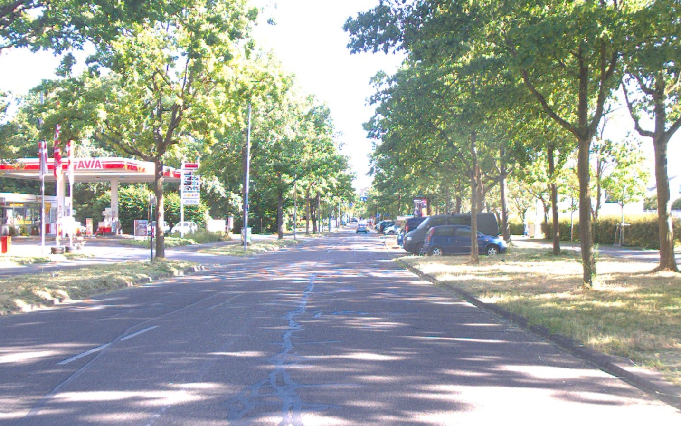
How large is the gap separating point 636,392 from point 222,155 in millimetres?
44240

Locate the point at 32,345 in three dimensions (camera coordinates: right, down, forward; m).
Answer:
(-4.21, 1.73, 10.52)

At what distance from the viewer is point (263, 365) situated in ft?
27.1

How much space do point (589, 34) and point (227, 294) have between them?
9486 millimetres

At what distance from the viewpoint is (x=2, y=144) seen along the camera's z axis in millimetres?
34429

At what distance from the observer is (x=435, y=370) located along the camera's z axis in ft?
26.5

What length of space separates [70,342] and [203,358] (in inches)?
112

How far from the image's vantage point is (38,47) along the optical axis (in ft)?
62.2

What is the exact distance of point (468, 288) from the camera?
58.7ft

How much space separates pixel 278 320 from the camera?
483 inches

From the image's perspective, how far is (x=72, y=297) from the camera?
18.0 meters

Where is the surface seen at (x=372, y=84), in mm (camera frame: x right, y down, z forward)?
(1087, -4226, 26501)

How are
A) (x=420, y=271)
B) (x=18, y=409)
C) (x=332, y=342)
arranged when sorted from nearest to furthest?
(x=18, y=409)
(x=332, y=342)
(x=420, y=271)

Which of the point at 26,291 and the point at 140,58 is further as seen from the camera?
the point at 140,58

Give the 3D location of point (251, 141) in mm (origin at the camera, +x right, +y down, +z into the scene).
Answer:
(-6070, -4652, 52789)

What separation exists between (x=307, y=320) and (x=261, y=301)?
11.3 ft

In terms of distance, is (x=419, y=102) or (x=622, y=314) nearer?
(x=622, y=314)

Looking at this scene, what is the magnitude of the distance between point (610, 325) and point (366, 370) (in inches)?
184

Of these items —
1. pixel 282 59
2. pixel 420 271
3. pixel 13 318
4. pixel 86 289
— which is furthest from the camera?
pixel 282 59

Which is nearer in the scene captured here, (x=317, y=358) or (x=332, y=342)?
(x=317, y=358)

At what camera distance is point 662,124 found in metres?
26.3

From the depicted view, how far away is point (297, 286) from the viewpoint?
19194 mm

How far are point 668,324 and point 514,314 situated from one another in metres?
2.58
